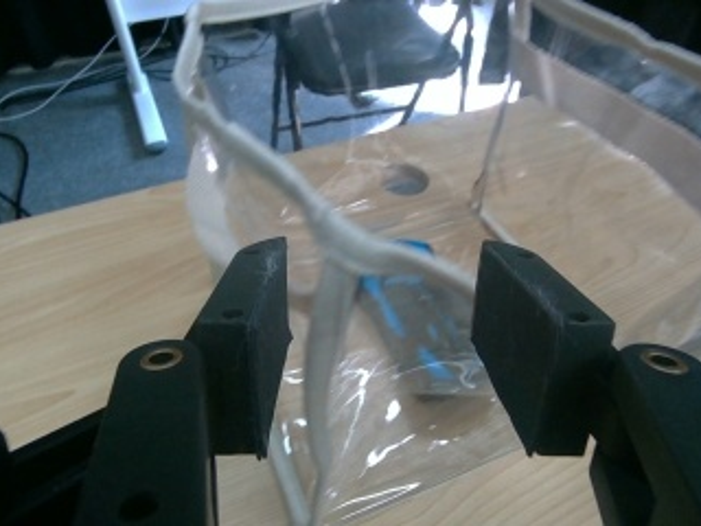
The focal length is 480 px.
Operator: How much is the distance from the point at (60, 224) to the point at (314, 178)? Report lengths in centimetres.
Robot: 23.6
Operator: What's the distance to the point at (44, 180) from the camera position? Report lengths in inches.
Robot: 54.8
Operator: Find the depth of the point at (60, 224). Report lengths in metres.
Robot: 0.419
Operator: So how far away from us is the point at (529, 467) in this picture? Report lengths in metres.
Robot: 0.292
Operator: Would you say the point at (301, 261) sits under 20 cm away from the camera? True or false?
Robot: false
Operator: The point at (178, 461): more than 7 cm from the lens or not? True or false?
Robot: false
